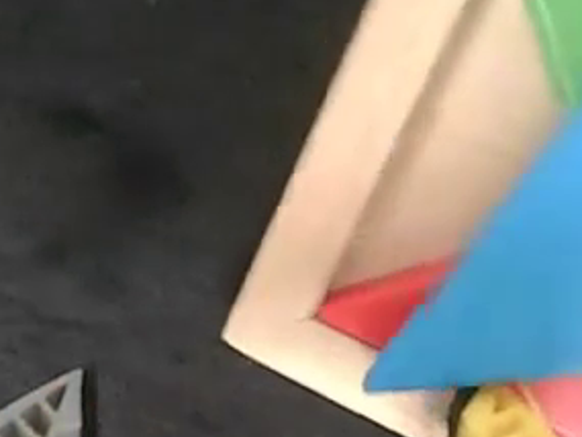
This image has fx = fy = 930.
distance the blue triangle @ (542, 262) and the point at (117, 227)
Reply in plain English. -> It's about 5.8 cm.
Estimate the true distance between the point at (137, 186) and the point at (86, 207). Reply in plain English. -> It's about 0.9 cm.
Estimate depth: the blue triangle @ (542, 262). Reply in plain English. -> That's 12.2 cm.
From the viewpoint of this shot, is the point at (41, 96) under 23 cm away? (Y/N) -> Y
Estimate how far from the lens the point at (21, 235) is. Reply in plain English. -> Somewhere near 13.7 cm.
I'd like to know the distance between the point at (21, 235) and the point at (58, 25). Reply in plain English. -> About 3.2 cm apart.
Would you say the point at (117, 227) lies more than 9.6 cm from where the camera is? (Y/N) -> Y
